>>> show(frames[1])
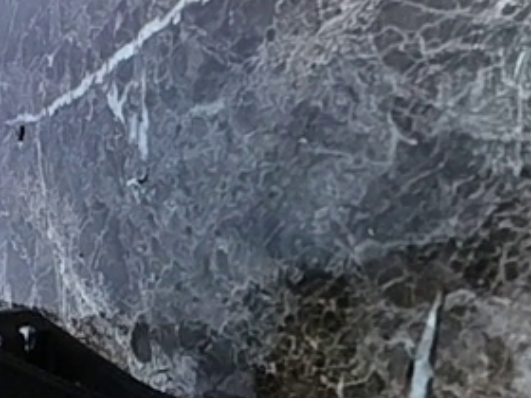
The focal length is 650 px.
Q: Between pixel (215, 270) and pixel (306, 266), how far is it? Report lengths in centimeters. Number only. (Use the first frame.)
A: 3.8
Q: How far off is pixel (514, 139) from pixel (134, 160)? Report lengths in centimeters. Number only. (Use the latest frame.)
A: 14.2
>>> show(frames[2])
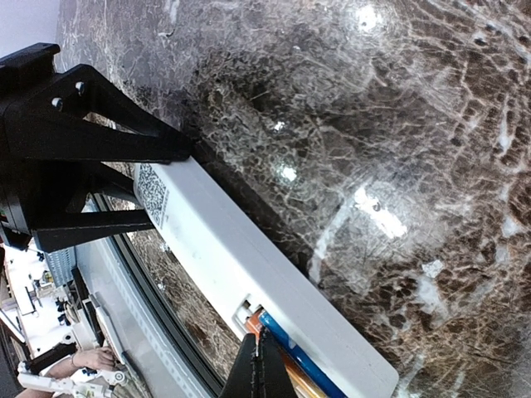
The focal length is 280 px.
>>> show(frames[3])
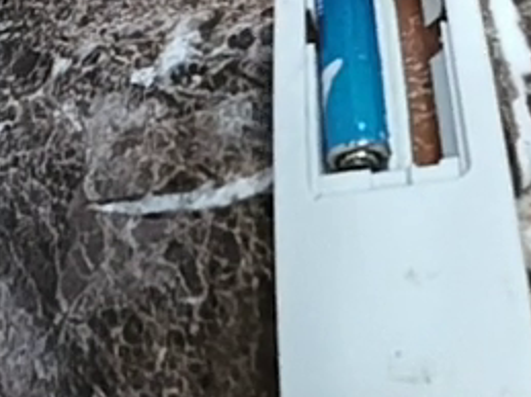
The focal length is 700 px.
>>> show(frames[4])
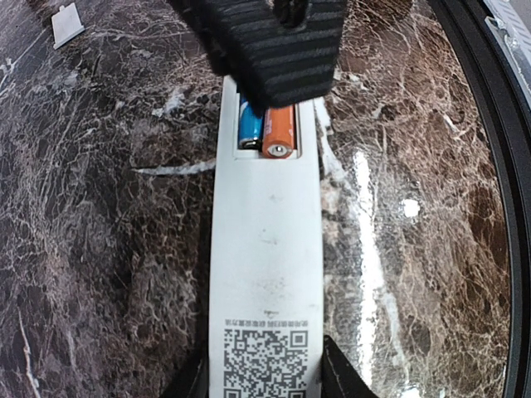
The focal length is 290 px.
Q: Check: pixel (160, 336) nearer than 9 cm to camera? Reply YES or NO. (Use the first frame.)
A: NO
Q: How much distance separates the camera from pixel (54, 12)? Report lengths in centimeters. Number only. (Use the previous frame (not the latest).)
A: 17.2
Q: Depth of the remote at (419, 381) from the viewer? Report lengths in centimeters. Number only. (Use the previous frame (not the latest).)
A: 8.7
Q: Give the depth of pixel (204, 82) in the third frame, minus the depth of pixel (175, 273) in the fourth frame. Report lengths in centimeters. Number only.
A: 4.1
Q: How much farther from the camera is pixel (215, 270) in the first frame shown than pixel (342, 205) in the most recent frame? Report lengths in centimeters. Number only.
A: 5.3
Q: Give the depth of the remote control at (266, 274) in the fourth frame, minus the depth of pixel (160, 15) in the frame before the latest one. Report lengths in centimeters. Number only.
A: -7.5
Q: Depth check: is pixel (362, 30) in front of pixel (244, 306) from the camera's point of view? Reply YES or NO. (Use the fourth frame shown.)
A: NO
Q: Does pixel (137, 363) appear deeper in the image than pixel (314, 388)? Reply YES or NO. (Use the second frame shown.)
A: YES
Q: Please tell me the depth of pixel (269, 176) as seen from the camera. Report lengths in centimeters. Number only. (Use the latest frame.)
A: 9.3
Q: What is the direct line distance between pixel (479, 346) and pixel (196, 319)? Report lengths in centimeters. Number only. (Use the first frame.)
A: 9.4
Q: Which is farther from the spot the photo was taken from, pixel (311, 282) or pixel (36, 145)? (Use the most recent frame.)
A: pixel (36, 145)
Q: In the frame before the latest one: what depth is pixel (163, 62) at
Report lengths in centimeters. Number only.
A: 15.2
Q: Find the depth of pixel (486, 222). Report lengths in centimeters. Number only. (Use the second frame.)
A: 5.4
